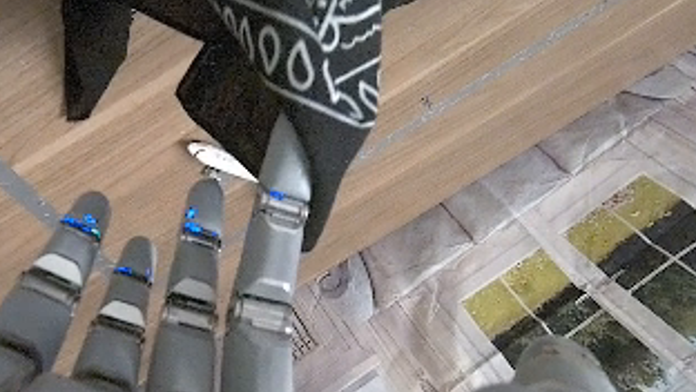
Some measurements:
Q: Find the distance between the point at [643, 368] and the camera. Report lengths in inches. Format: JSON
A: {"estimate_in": 29.7}
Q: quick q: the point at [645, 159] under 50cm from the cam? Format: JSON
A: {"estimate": false}
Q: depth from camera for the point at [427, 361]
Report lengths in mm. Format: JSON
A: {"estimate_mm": 809}
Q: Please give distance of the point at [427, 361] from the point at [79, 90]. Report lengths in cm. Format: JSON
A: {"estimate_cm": 65.2}
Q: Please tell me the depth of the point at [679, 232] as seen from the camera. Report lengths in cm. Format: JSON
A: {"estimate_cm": 84.7}
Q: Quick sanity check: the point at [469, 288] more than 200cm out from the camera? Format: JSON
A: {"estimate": false}
